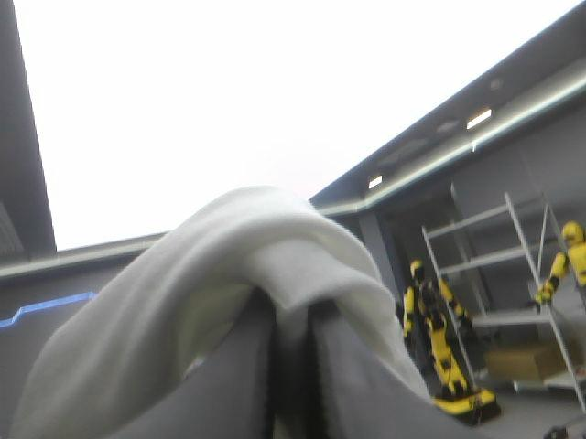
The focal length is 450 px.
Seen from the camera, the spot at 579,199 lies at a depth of 4.3 m.
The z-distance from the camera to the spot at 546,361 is 4.1 m.
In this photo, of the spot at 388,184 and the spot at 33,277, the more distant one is the spot at 388,184.
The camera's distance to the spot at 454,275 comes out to 5.4 m.
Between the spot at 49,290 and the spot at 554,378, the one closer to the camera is the spot at 554,378.
